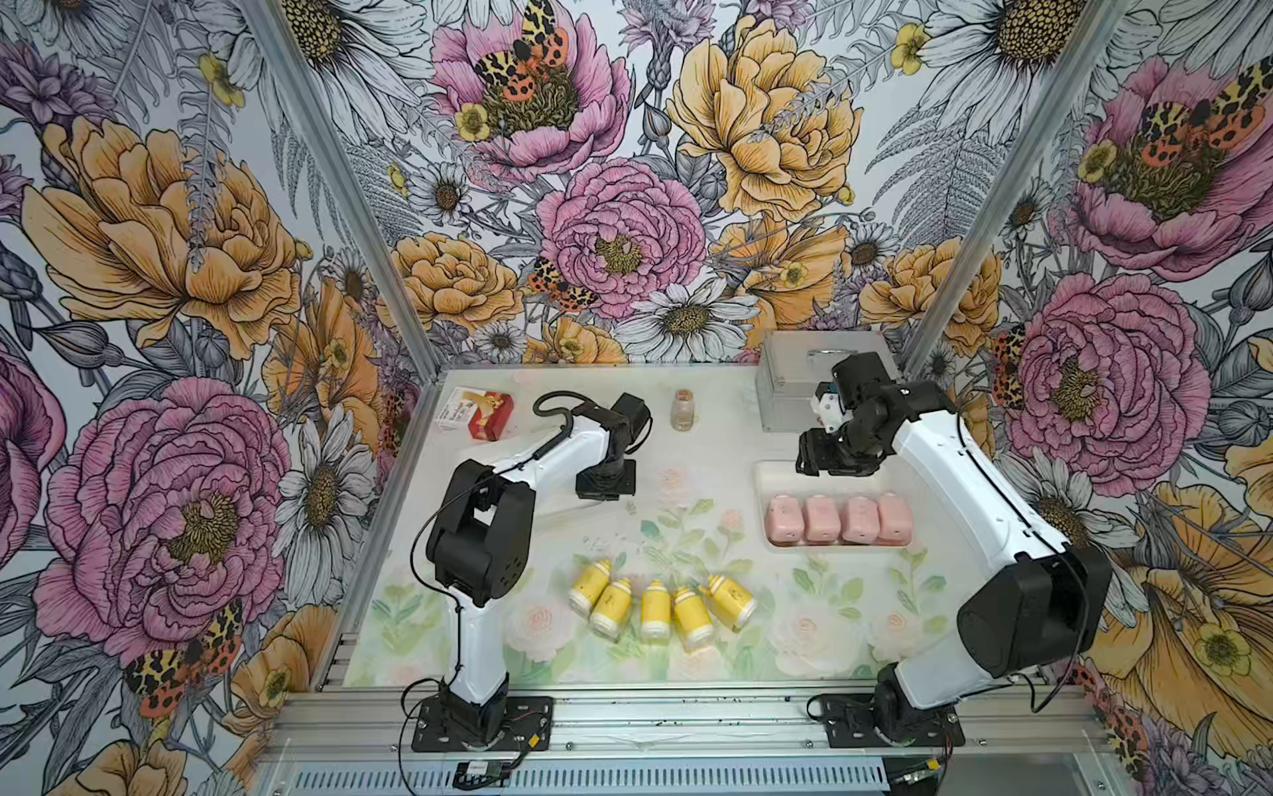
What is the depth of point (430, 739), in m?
0.740
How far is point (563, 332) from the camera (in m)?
1.204
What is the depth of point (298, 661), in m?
0.809
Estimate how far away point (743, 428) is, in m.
1.123
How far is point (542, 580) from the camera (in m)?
0.894
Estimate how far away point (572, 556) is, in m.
0.926
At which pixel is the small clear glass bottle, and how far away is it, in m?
(683, 402), 1.056 m
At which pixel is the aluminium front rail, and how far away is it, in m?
(348, 724), 0.937 m
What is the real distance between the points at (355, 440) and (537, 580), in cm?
44.3
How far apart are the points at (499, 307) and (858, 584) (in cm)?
93.1
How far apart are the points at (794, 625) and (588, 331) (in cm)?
76.2
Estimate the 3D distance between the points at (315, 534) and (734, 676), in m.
0.735
